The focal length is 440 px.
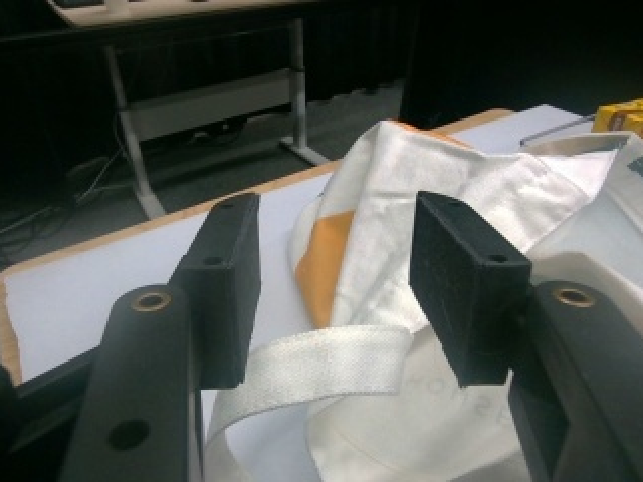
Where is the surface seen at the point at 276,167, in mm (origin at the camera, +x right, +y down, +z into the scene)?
(-211, -341, 2025)

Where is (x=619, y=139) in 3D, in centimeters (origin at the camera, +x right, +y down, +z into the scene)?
(18.7, -6.4, 27.6)

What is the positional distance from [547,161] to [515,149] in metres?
0.41

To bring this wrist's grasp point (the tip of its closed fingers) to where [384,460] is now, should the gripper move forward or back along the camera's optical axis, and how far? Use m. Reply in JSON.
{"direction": "forward", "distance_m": 0.089}

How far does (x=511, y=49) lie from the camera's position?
1.04 m

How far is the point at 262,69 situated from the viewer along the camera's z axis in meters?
2.03

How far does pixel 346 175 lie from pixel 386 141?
0.188ft

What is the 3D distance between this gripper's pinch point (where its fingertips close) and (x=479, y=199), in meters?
0.13

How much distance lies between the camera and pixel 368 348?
6.00 inches

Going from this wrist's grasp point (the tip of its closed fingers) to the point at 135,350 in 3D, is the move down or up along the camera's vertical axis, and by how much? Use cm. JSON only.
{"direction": "down", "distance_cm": 2.1}

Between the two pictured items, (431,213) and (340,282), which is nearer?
(431,213)

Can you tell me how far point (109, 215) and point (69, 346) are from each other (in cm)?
152.1

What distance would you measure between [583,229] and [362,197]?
0.553ft

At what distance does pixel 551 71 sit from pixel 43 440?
1.11 meters

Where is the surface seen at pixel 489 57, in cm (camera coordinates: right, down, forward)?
(42.5, -46.7, 111.3)

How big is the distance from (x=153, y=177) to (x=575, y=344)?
2040 millimetres

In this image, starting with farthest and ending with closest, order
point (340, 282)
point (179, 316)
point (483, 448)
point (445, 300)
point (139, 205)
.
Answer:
point (139, 205), point (340, 282), point (483, 448), point (445, 300), point (179, 316)

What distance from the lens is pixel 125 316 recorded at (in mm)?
70

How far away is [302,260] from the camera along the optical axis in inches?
14.57

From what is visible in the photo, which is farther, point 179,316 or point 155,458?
point 179,316

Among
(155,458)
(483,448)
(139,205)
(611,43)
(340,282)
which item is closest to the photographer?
(155,458)

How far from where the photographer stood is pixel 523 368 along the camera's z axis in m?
0.08

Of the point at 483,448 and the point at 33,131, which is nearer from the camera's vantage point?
the point at 483,448

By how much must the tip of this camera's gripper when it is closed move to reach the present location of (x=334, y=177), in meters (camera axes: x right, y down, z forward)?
(0.009, -0.047, 0.249)

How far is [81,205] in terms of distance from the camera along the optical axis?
5.745 ft

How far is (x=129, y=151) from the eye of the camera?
1651 mm

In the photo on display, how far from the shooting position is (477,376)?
86 mm
